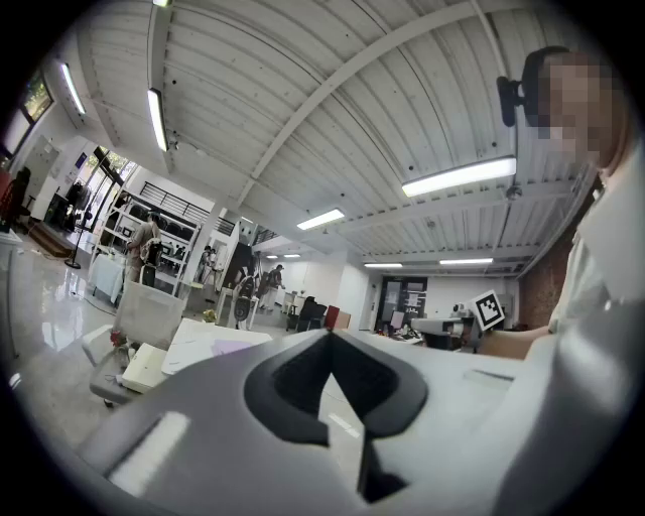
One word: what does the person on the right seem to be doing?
Sitting

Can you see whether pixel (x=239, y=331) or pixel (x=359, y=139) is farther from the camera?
Pixel (x=359, y=139) is more distant.

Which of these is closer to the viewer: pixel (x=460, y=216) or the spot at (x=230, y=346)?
The spot at (x=230, y=346) sits closer.

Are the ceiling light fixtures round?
No, they're long and straight.

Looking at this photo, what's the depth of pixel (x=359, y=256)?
Estimated at 4.95 m.

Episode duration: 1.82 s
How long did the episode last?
The episode lasted 1.82 s.

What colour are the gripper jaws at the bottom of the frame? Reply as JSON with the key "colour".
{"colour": "black"}

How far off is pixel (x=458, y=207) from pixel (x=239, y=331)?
It comes to 2.94 m.

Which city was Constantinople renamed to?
Istanbul

